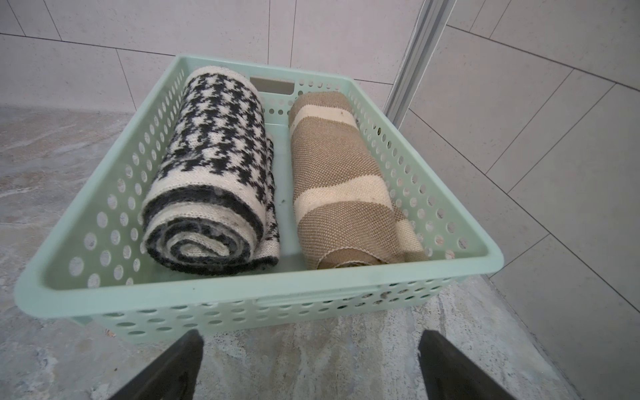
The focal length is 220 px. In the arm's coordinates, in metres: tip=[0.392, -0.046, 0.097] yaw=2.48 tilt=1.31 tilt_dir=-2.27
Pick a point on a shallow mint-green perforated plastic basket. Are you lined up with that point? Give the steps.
Shallow mint-green perforated plastic basket: pixel (90, 277)
Spot straight below the gripper: (295, 386)
Error right in the picture ≈ -0.122 m
Error up in the picture ≈ 0.029 m
Picture right, in the arm's axes = (cos(yaw), sin(yaw)) = (cos(2.48), sin(2.48)) = (-0.789, 0.614)
Picture up, in the arm's axes = (-sin(yaw), cos(yaw)) = (-0.614, -0.789)
Move = error right × picture right + error up × picture up = -0.122 × (-0.789, 0.614) + 0.029 × (-0.614, -0.789) = (0.078, -0.098) m
Target = tip + move = (0.392, -0.046) + (0.078, -0.098) = (0.470, -0.144) m
Length of the move = √(0.078² + (-0.098)²) = 0.125 m
Lined up (within 0.02 m)? 0.125 ≥ 0.02, so no
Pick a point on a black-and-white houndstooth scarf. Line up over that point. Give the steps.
Black-and-white houndstooth scarf: pixel (210, 227)
Spot straight below the gripper: (295, 386)
Error right in the picture ≈ -0.068 m
Error up in the picture ≈ 0.064 m
Picture right, in the arm's axes = (cos(yaw), sin(yaw)) = (cos(2.48), sin(2.48)) = (-0.789, 0.614)
Picture up, in the arm's axes = (-sin(yaw), cos(yaw)) = (-0.614, -0.789)
Move = error right × picture right + error up × picture up = -0.068 × (-0.789, 0.614) + 0.064 × (-0.614, -0.789) = (0.014, -0.092) m
Target = tip + move = (0.392, -0.046) + (0.014, -0.092) = (0.406, -0.138) m
Length of the move = √(0.014² + (-0.092)²) = 0.093 m
Lined up already (within 0.02 m)? 0.093 ≥ 0.02, so no
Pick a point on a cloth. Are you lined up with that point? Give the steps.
Cloth: pixel (354, 229)
Spot straight below the gripper: (295, 386)
Error right in the picture ≈ 0.032 m
Error up in the picture ≈ 0.077 m
Picture right, in the arm's axes = (cos(yaw), sin(yaw)) = (cos(2.48), sin(2.48)) = (-0.789, 0.614)
Picture up, in the arm's axes = (-sin(yaw), cos(yaw)) = (-0.614, -0.789)
Move = error right × picture right + error up × picture up = 0.032 × (-0.789, 0.614) + 0.077 × (-0.614, -0.789) = (-0.073, -0.041) m
Target = tip + move = (0.392, -0.046) + (-0.073, -0.041) = (0.319, -0.087) m
Length of the move = √((-0.073)² + (-0.041)²) = 0.084 m
Lined up (within 0.02 m)? 0.084 ≥ 0.02, so no
